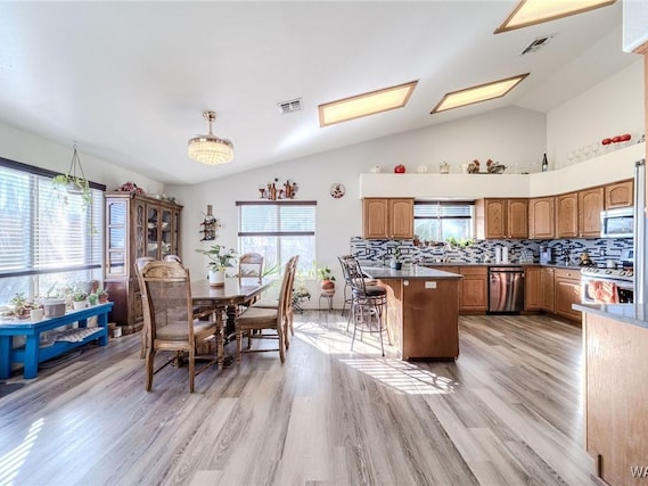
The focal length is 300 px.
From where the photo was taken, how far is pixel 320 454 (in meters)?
1.67

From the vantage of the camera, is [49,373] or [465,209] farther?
[465,209]

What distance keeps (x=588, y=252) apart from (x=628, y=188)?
1.27 metres

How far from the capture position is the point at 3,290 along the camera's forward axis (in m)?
2.87

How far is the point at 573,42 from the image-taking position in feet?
11.8

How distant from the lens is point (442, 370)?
2789 mm

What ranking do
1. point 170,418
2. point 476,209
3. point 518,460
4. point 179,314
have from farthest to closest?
1. point 476,209
2. point 179,314
3. point 170,418
4. point 518,460

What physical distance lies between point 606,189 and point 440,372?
3.67 meters

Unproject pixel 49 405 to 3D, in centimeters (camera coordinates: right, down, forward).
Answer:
(-200, 119, 222)

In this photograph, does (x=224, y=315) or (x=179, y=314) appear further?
(x=224, y=315)

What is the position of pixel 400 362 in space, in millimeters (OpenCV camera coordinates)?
(773, 1203, 2986)

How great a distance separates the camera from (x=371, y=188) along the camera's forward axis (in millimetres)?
5166

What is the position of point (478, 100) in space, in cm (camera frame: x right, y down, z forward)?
(258, -236, 489)

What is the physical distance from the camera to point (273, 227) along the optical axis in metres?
5.55

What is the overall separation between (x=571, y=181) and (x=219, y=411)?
562 centimetres

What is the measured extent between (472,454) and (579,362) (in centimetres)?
207

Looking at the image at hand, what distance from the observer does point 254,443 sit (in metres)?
1.78

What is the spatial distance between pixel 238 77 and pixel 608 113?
17.6 ft

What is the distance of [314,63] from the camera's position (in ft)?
8.62

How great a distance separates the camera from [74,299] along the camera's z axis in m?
3.31

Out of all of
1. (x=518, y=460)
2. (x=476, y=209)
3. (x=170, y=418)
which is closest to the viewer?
(x=518, y=460)

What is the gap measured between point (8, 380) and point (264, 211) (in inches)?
149
